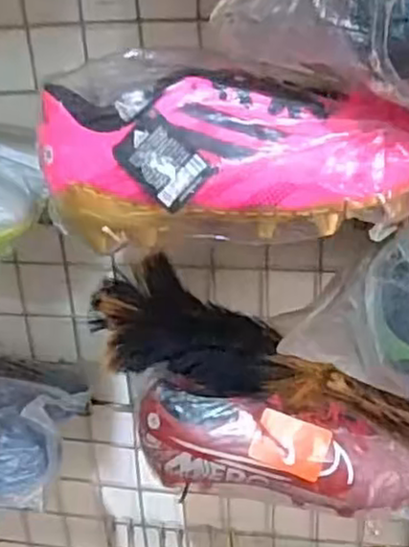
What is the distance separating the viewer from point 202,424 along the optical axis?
1.696ft

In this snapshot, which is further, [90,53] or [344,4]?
[90,53]

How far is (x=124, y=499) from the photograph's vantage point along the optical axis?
2.538ft

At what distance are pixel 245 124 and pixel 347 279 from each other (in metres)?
0.125

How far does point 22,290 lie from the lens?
2.316 feet

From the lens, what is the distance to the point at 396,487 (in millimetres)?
493

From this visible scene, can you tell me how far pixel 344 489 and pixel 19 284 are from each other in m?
0.383

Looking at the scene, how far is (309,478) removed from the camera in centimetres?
50.1

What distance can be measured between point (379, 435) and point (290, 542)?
11.07 inches

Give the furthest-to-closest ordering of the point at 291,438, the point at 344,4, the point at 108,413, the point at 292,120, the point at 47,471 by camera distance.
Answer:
the point at 108,413
the point at 47,471
the point at 291,438
the point at 292,120
the point at 344,4

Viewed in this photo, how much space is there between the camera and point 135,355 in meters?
0.572

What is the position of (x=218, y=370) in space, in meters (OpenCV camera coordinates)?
(0.012, 0.080, 0.557)

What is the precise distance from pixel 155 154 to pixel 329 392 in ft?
0.789

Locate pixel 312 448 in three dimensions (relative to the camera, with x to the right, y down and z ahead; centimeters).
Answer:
(8.2, 13.3, 50.6)

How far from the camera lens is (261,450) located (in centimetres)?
50.8

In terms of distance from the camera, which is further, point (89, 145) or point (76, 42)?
point (76, 42)

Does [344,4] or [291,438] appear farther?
[291,438]

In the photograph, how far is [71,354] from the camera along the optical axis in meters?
0.720

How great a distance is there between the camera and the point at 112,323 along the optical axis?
21.92 inches

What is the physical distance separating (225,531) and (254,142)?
1.575 feet

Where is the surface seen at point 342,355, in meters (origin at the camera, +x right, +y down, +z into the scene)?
(0.103, 0.061, 0.501)

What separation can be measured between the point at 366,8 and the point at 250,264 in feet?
0.977

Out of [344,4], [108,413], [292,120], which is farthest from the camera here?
[108,413]
